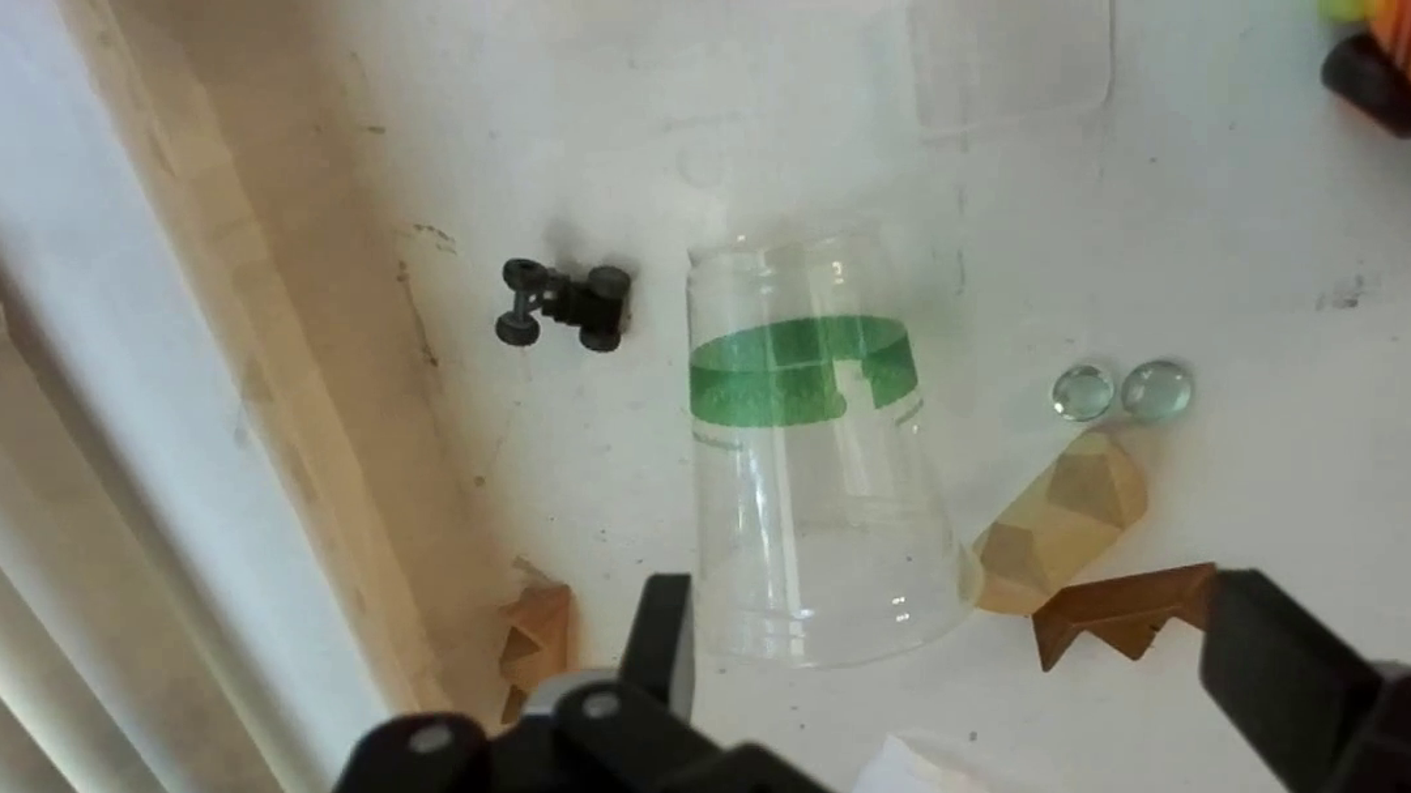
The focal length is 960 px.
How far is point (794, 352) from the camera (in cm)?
25.5
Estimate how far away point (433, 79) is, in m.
0.275
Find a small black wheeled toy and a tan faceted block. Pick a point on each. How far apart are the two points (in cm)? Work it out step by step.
Small black wheeled toy: at (568, 303), depth ≈ 29.3 cm
Tan faceted block: at (1062, 523), depth ≈ 30.4 cm
Gap in the image plane ≈ 16.8 cm
Depth gap = 30.4 − 29.3 = 1.1 cm
Straight-line distance = √(gap in the image plane² + depth gap²) = √(16.8² + 1.1²) = 16.8 cm
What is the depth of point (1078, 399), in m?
0.297
